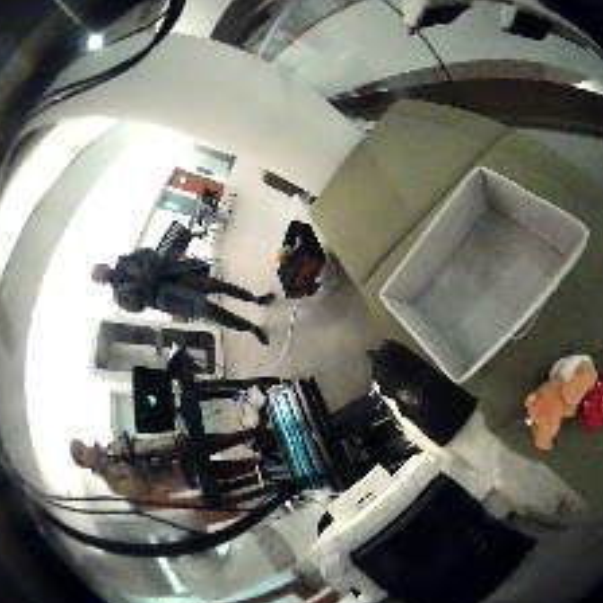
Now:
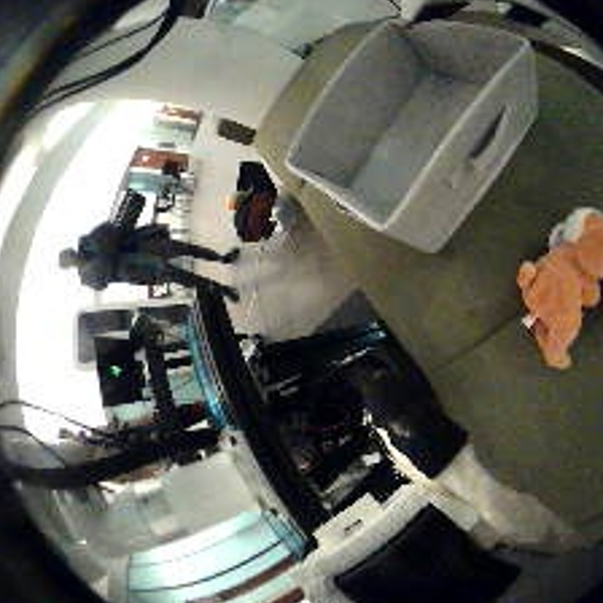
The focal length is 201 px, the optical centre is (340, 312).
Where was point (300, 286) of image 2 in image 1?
[335, 343]
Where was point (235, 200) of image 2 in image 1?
[281, 255]
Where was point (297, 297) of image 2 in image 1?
[331, 352]
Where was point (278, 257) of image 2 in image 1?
[315, 312]
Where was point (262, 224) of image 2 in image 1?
[308, 284]
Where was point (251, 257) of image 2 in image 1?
[286, 305]
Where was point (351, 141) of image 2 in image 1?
[425, 274]
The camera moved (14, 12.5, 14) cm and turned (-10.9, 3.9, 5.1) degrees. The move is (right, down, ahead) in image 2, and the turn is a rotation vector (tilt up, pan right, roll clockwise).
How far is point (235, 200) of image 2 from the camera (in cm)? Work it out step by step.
Match in image 1: (281, 255)
Lens distortion: too large to triangulate
Depth: about 121.1 cm
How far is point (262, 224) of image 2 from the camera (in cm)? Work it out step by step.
Match in image 1: (308, 284)
Lens distortion: too large to triangulate
Depth: about 111.5 cm
